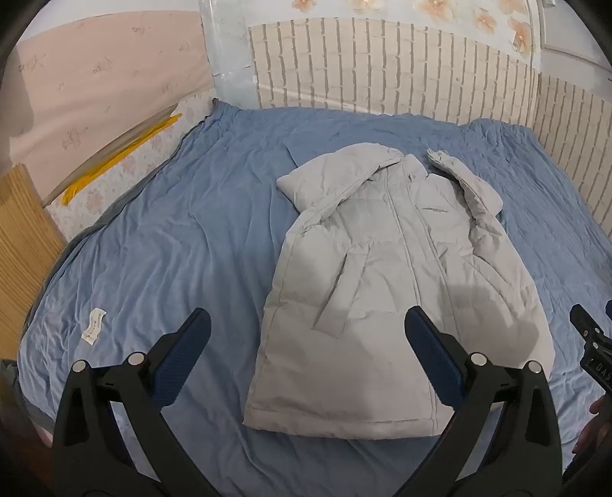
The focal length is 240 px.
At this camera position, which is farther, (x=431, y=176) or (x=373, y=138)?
(x=373, y=138)

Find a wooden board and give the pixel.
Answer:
(23, 237)

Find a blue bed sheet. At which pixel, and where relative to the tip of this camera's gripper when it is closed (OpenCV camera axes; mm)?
(172, 237), offset (-350, -58, 437)

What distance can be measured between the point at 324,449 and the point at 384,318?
19.5 cm

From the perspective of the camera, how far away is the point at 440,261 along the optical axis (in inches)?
13.80

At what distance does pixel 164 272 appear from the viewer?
18.82 inches

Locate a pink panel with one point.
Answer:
(96,77)

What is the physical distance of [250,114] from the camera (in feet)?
3.943

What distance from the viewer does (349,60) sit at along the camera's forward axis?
98.9 centimetres

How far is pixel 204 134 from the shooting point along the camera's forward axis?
1050 mm

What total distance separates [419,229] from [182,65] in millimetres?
1247

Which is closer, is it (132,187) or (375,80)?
(132,187)

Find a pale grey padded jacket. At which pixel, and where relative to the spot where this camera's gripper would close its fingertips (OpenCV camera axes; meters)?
(397, 282), offset (0.141, 0.020, 0.204)

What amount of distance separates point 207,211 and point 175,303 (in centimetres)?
30.3

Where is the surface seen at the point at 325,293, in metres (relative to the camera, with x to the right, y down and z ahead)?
(0.032, 0.070, 0.341)

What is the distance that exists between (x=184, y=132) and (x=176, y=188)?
0.449 m

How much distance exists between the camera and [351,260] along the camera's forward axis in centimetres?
38.8

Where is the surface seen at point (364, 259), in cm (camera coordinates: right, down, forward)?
(10.1, 2.2, 38.7)

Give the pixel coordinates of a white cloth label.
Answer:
[94,324]

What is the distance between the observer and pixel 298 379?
0.248 metres

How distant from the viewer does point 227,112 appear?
118.7 centimetres

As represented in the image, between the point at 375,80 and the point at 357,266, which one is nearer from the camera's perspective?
the point at 357,266
